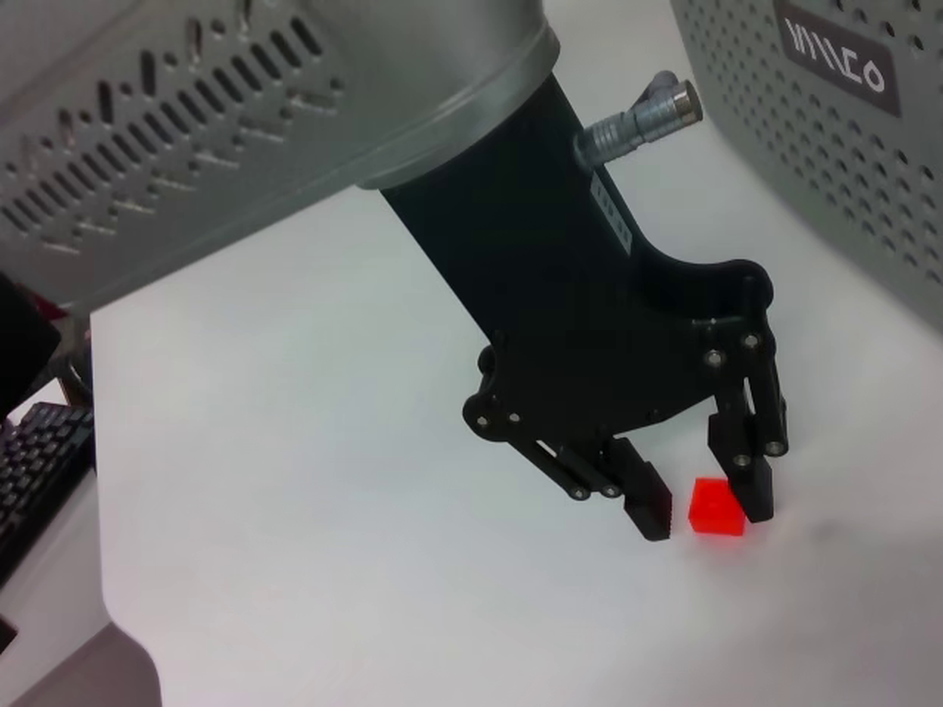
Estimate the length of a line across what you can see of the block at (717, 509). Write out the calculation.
Real span ≈ 1.8 cm
Edges: (715, 535), (720, 478)
Span in pixels = √((720 - 715)² + (535 - 478)²) = 57 px
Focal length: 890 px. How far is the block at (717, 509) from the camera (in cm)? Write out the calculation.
Depth = focal length · real span / span in pixels = 890 · 1.8 / 57 = 28.1 cm
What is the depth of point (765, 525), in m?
0.284
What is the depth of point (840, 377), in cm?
30.5
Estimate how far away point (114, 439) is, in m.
0.462
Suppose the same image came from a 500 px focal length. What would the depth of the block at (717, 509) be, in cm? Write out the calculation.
Depth = focal length · real span / span in pixels = 500 · 1.8 / 57 = 15.8 cm
